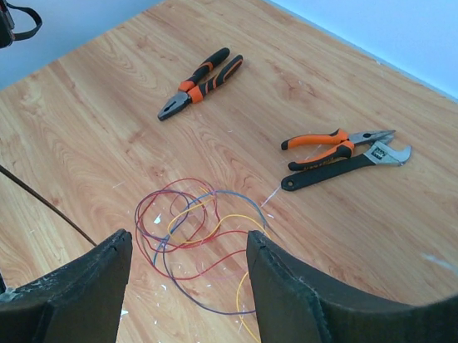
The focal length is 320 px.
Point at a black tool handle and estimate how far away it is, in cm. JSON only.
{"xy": [302, 179], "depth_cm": 46.1}
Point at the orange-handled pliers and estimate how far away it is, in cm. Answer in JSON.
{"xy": [345, 140], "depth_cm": 47.2}
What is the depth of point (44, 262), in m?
0.46
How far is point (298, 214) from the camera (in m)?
0.44
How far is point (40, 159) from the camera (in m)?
0.56
